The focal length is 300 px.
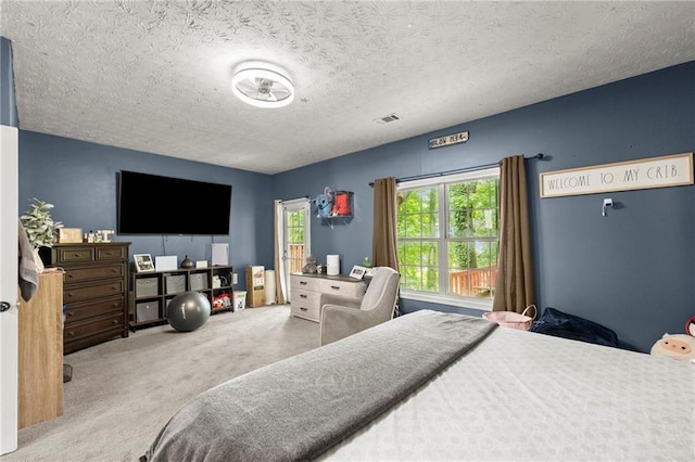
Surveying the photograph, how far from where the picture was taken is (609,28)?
6.26ft

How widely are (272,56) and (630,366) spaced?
2752mm

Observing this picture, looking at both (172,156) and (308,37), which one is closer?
(308,37)

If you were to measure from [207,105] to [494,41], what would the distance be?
2.52 meters

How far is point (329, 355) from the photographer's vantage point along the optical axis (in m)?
1.45

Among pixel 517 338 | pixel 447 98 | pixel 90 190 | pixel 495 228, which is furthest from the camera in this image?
pixel 90 190

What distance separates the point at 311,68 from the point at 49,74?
2.03 metres

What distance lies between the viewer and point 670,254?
236 centimetres

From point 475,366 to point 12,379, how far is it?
2.68m

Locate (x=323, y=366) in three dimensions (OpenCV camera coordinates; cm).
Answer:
(-11, 60, 132)

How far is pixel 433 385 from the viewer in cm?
126

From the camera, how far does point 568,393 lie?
3.82 feet

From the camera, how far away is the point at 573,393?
1.16 metres

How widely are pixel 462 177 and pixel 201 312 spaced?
147 inches

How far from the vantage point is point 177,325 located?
3.89m

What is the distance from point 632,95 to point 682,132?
47 cm

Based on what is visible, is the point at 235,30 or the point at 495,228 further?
the point at 495,228

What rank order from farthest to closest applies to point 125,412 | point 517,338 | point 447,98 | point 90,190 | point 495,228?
point 90,190, point 495,228, point 447,98, point 125,412, point 517,338

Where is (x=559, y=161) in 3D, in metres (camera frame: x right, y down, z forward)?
(2.03, -0.67, 2.86)

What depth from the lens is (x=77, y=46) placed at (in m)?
1.99

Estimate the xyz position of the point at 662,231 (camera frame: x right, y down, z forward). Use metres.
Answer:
(2.52, 0.00, 2.39)

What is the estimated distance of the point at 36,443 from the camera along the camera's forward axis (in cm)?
185
